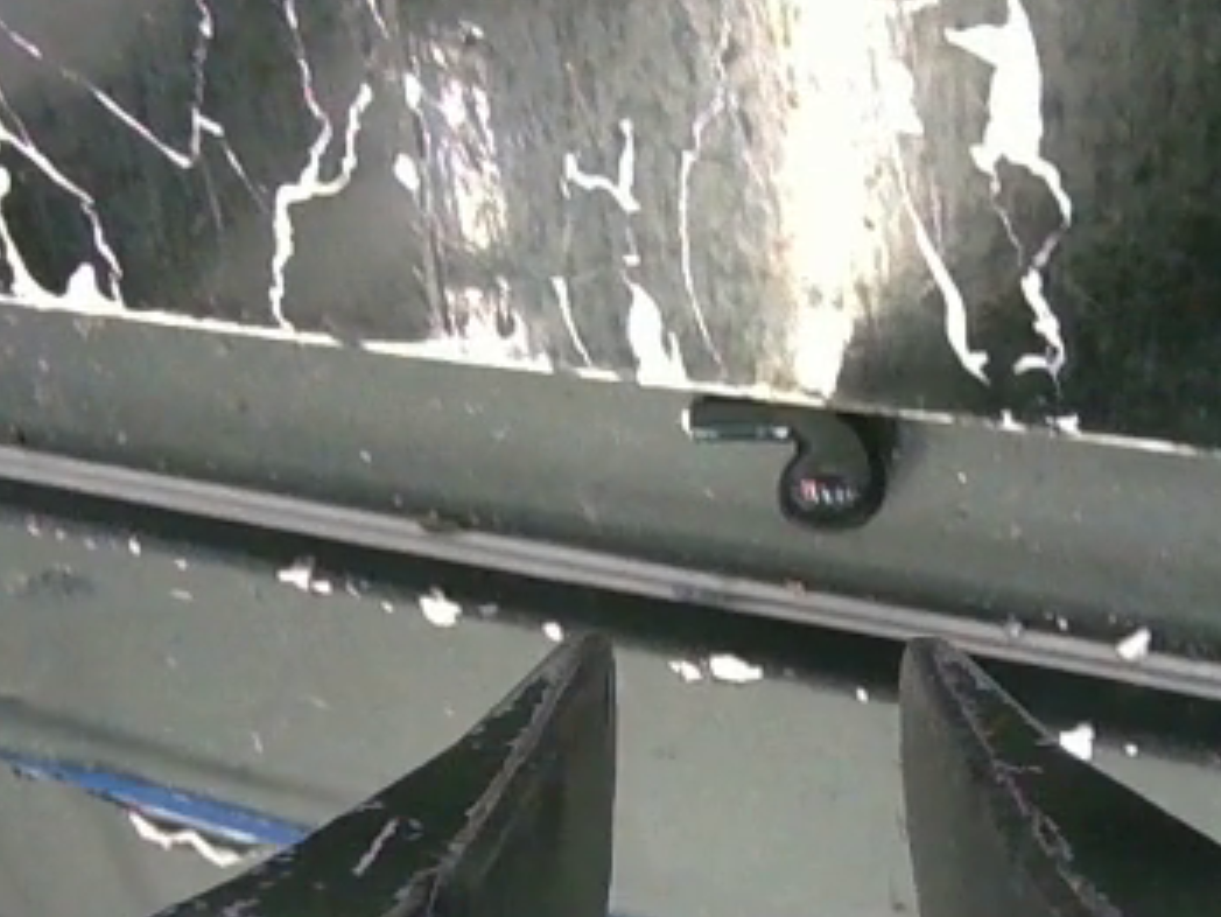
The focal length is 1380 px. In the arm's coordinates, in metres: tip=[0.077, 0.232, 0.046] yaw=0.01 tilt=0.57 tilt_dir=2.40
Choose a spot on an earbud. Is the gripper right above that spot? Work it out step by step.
Earbud: at (834, 477)
Spot straight below the gripper: (899, 489)
Error right in the image ≈ -0.008 m
Error up in the image ≈ 0.003 m
Image right, in the arm's axes = (cos(yaw), sin(yaw)) = (cos(0.01), sin(0.01)) = (1.000, 0.010)
Image up, in the arm's axes = (-sin(yaw), cos(yaw)) = (-0.010, 1.000)
Move = error right × image right + error up × image up = -0.008 × (1.000, 0.010) + 0.003 × (-0.010, 1.000) = (-0.008, 0.003) m
Goal = tip + move = (0.077, 0.232) + (-0.008, 0.003) = (0.069, 0.235) m
Length of the move = √((-0.008)² + 0.003²) = 0.009 m
Lined up (within 0.02 m)? 0.009 < 0.02, so yes
